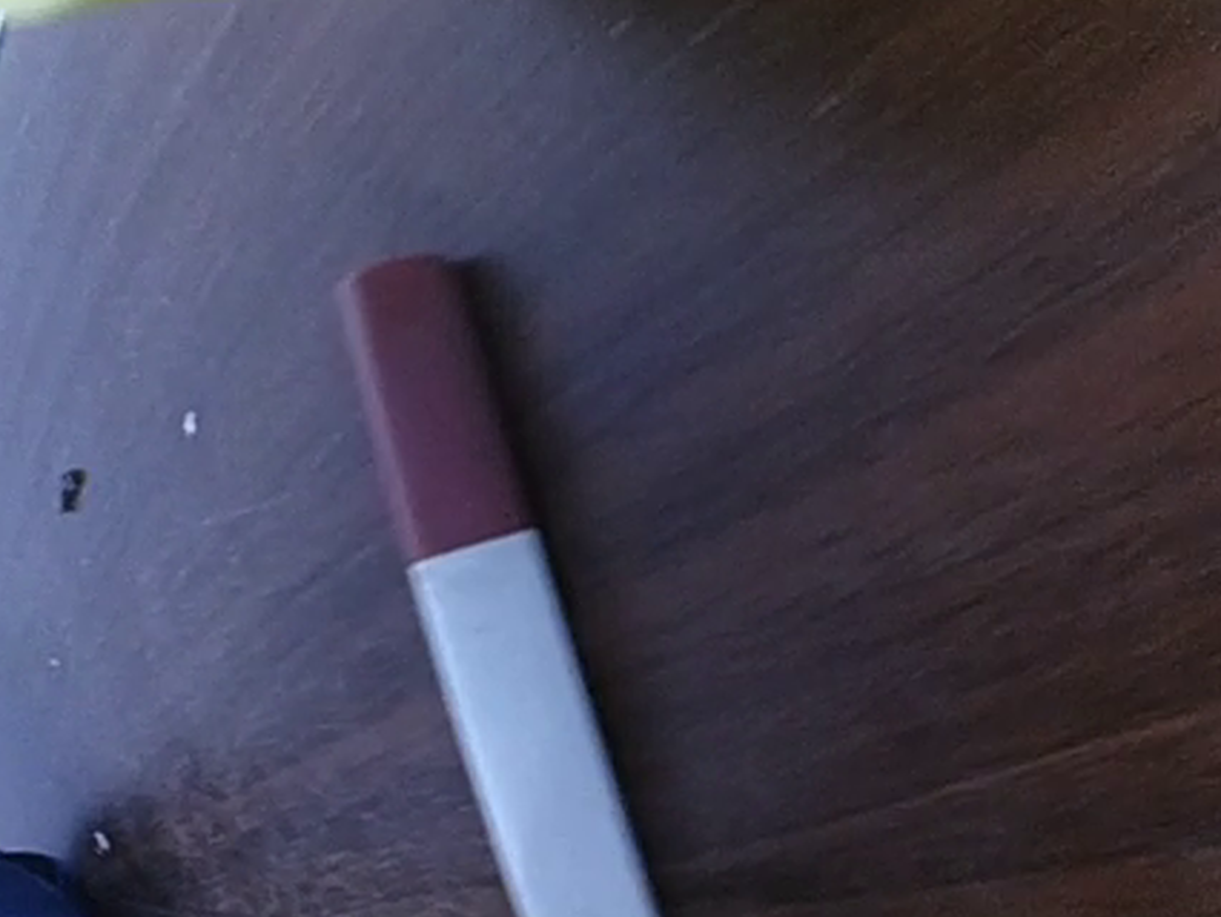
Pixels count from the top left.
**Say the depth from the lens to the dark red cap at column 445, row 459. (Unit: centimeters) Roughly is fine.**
Around 9 cm.

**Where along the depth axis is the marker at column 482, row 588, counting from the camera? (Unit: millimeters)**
Roughly 94 mm.

